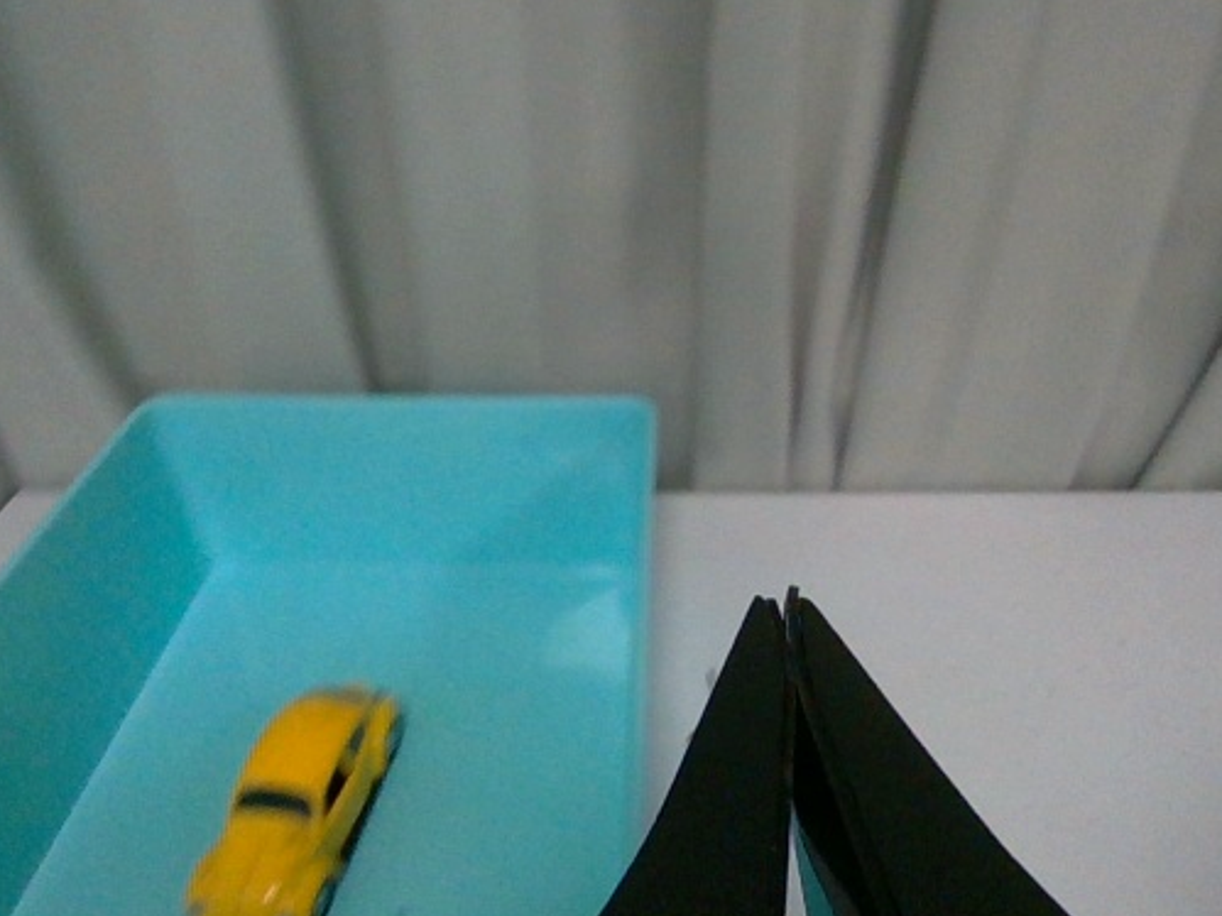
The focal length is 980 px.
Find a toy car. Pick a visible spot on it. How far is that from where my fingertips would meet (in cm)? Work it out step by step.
Where the fingertips would meet: pixel (760, 604), depth ≈ 10.2 cm
Toy car: pixel (295, 816), depth ≈ 34.7 cm
Forward = object depth - fingertip depth = 34.7 - 10.2 = 24.5 cm
Right of the fingertips ≈ -14.5 cm
Down from the fingertips ≈ 12.8 cm
Straight-line distance = sqrt(forward^2 + right^2 + down^2) = sqrt(24.5^2 + (-14.5)^2 + 12.8^2) = 31.2 cm
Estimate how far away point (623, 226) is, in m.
0.467
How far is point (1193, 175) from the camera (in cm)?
45.2
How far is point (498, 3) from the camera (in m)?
0.395
